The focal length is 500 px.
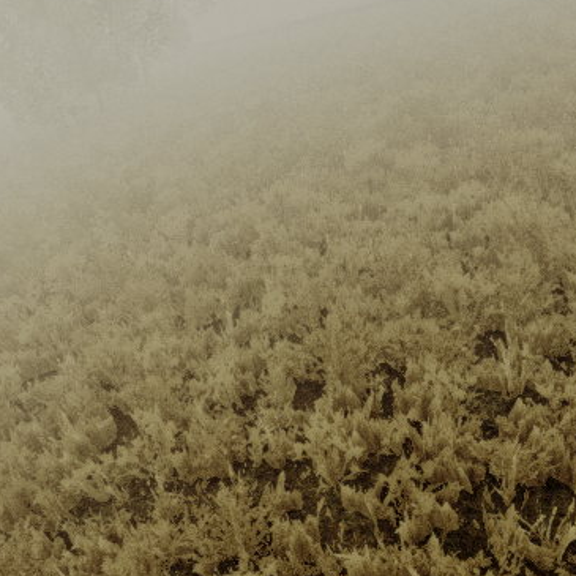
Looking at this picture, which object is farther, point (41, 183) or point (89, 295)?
point (41, 183)

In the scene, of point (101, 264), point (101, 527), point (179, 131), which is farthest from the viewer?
point (179, 131)

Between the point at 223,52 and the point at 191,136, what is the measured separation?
26.5 metres

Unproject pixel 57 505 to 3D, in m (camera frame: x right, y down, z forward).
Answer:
(-1.88, 1.77, 3.89)

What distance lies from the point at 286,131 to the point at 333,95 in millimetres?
1913

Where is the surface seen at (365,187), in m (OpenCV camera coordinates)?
(1.13, -1.51, 7.80)

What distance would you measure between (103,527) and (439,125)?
8.55m

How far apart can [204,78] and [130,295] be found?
861 inches

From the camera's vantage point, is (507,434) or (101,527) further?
(507,434)

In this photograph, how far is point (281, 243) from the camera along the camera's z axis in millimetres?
6562

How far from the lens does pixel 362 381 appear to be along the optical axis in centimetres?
434

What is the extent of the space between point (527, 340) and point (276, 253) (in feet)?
10.5

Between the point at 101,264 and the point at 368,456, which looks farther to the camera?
the point at 101,264

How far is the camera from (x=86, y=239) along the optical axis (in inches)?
359

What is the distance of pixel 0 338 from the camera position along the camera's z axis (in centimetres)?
645

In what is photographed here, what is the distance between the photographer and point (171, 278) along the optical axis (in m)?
7.14

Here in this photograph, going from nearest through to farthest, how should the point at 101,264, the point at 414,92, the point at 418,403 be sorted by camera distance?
1. the point at 418,403
2. the point at 101,264
3. the point at 414,92

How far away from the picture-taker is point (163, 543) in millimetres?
3212

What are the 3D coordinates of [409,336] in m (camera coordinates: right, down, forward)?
(0.98, 0.41, 4.27)

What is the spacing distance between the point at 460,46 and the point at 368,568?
16.5m

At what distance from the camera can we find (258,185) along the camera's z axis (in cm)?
937

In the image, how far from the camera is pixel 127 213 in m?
8.66

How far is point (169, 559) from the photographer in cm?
339
